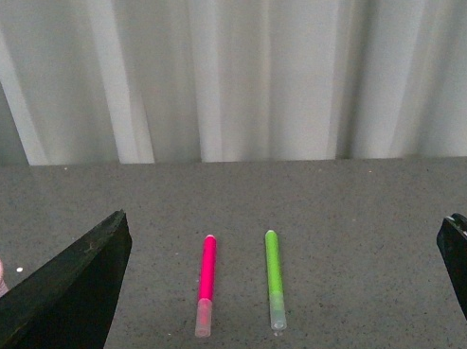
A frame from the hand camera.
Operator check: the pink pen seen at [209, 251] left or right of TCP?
Left.
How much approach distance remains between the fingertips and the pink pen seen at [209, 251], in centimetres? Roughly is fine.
Roughly 26 centimetres.
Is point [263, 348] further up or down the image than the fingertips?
Down.
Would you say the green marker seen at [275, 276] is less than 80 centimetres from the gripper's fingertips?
Yes.
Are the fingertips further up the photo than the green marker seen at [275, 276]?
Yes.
